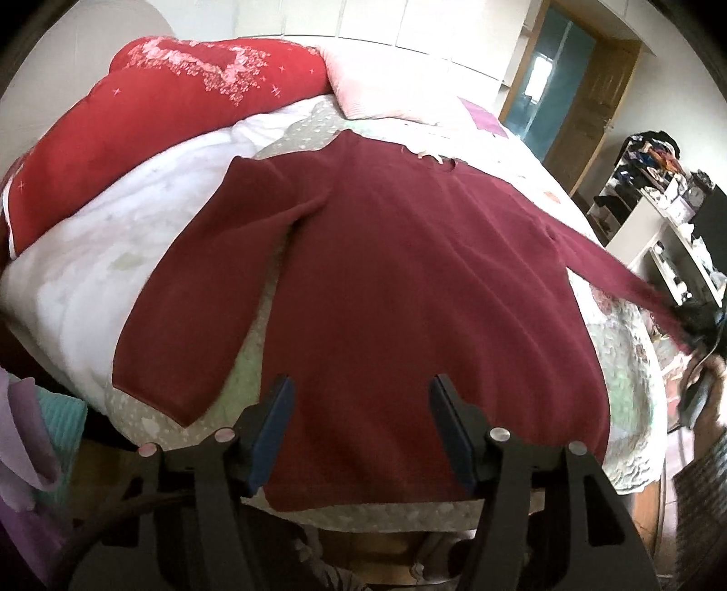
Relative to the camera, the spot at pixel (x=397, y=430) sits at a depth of 16.0cm.
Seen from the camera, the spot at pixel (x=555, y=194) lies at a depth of 52.0cm.
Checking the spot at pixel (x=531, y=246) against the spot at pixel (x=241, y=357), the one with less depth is the spot at pixel (x=241, y=357).
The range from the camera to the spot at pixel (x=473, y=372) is 18.5cm.
